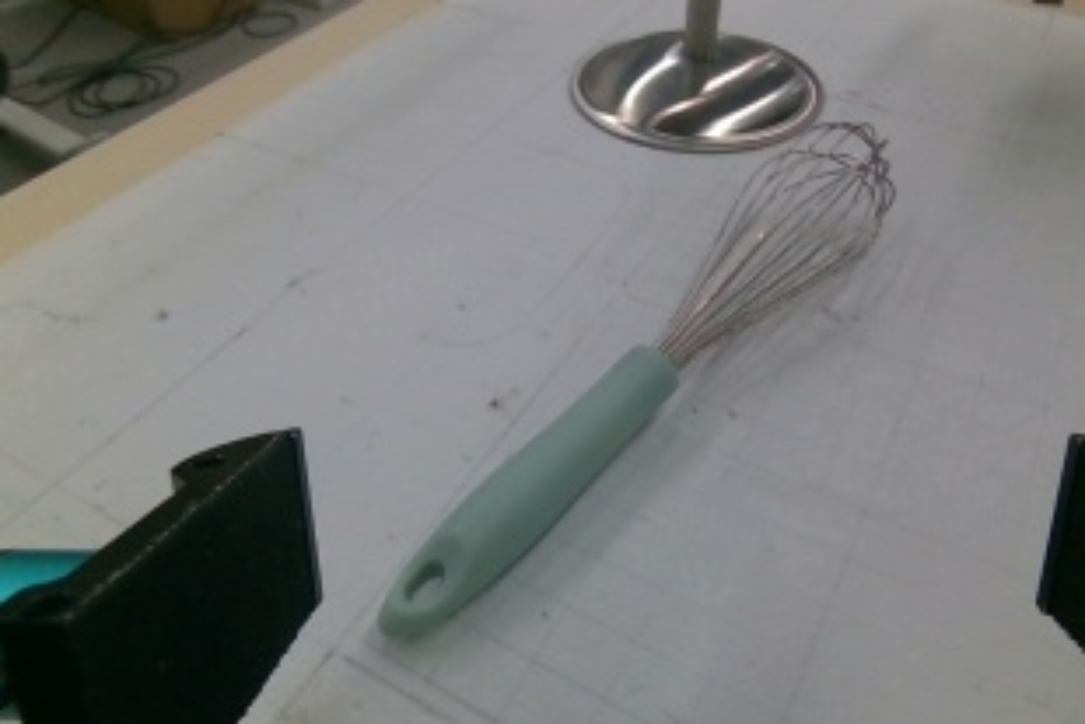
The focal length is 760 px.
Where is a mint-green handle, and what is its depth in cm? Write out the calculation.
Location: (512, 508)
Edge pixels: (389, 632), (663, 357)
Size in the image = √((663 − 389)² + (632 − 357)²) = 388 px
Real size ≈ 12.8 cm
Distance = focal length × real size ÷ size in the image = 760 × 12.8 ÷ 388 = 25.1 cm
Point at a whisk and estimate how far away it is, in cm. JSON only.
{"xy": [799, 229], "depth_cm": 36.3}
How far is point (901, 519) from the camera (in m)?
0.257
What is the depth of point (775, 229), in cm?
36.3
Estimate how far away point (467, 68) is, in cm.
46.8
